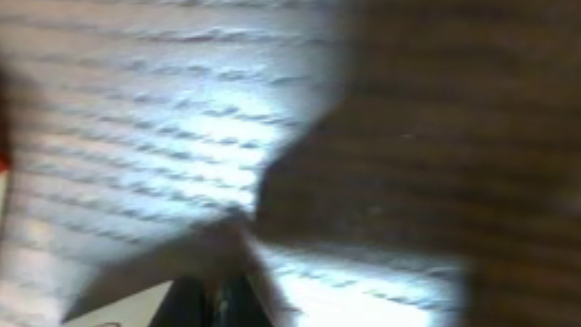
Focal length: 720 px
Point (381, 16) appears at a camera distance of 3.7 inches.
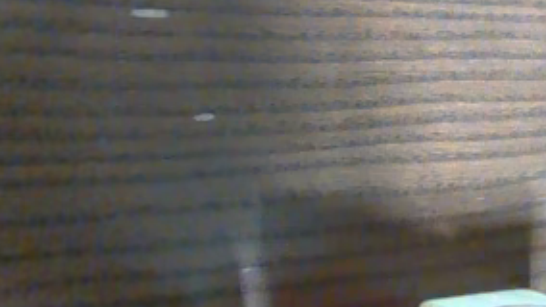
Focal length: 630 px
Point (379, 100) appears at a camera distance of 4.5 inches.
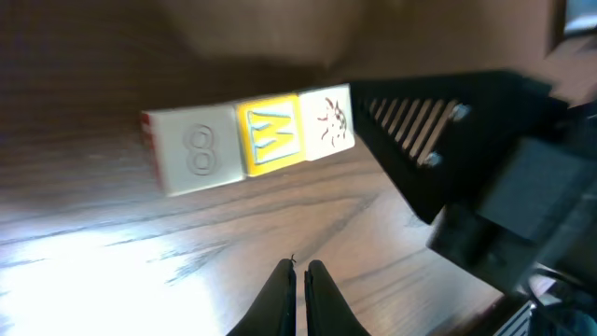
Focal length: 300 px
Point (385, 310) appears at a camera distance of 9.9 inches.
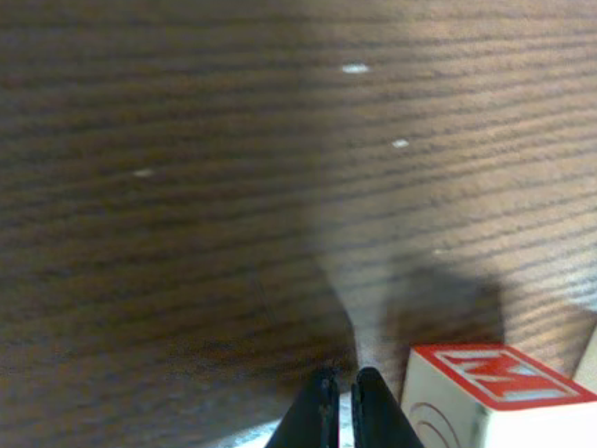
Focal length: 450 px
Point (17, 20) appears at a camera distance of 2.9 inches.
